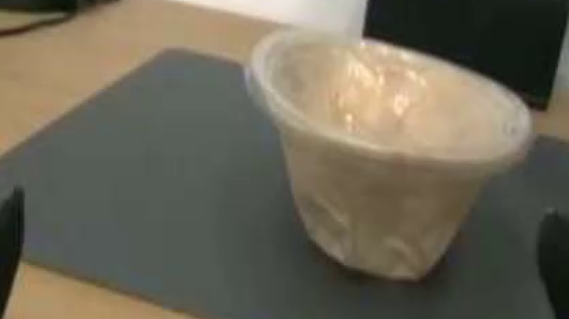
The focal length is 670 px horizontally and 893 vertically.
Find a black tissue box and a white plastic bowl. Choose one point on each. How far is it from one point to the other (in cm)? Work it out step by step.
Black tissue box: at (496, 24), depth ≈ 67.1 cm
White plastic bowl: at (367, 113), depth ≈ 43.4 cm
Gap across the image ≈ 20.8 cm
Depth gap = 67.1 - 43.4 = 23.7 cm
Total distance = √(gap across the image² + depth gap²) = √(20.8² + 23.7²) = 31.5 cm
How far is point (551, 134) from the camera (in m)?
0.618
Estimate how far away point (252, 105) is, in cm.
55.9
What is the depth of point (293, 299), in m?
0.326
